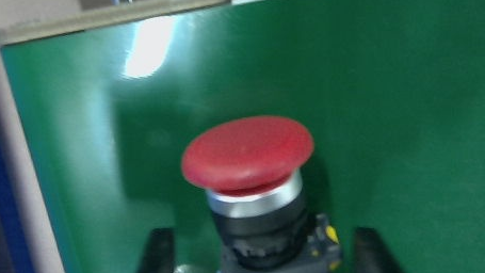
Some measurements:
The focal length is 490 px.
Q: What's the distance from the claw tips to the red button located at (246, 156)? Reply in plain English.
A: Straight-line range from the fingertips to the red button located at (246, 156): 3.5 centimeters.
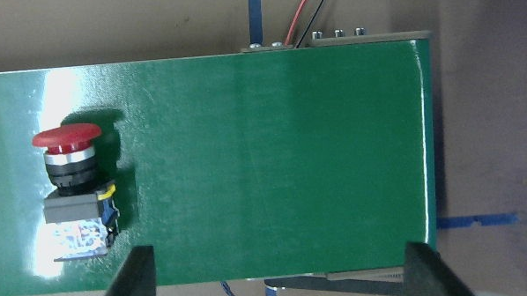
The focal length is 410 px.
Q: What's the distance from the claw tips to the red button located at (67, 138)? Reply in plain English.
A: Straight-line range from the fingertips to the red button located at (67, 138): 15.1 centimeters.
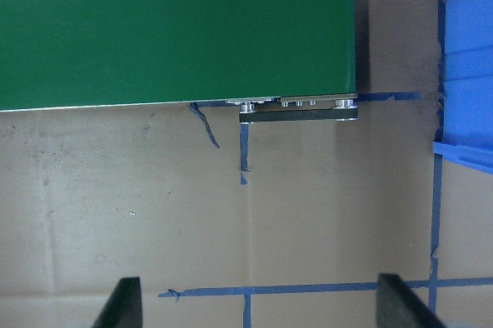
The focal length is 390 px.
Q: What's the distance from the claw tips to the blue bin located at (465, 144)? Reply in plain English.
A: Straight-line range from the fingertips to the blue bin located at (465, 144): 35.3 centimeters.
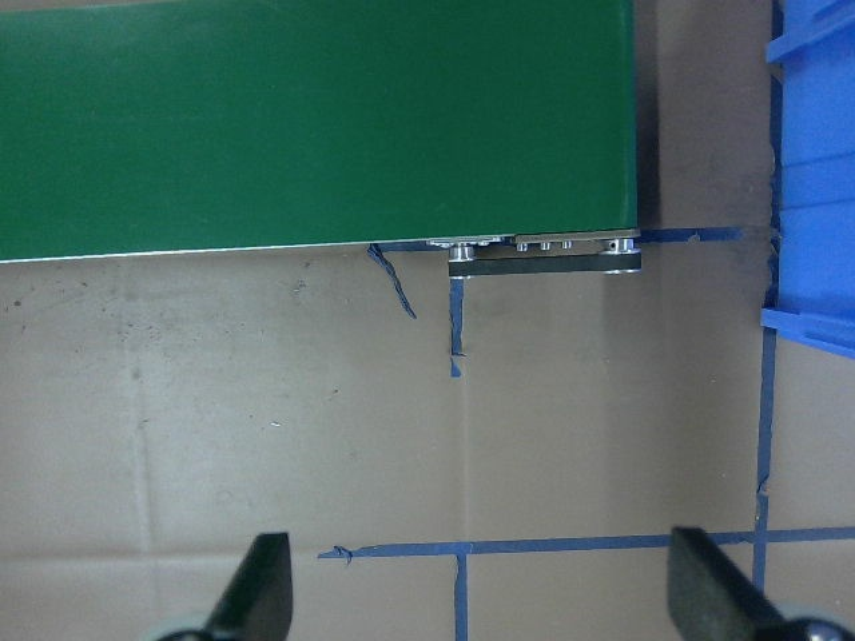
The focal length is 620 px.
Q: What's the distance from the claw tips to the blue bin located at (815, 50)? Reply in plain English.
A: Straight-line range from the fingertips to the blue bin located at (815, 50): 40.5 centimeters.
